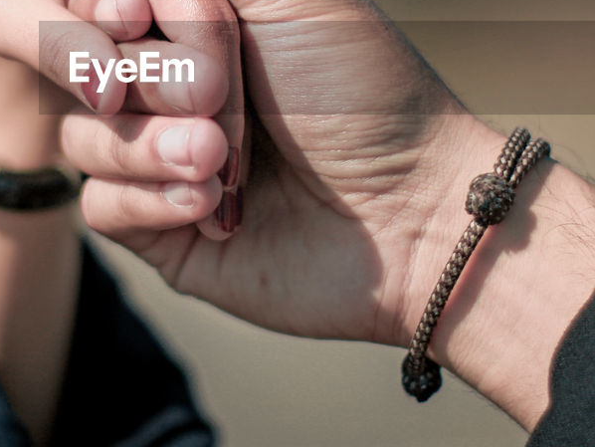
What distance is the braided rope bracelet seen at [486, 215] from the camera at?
0.256m
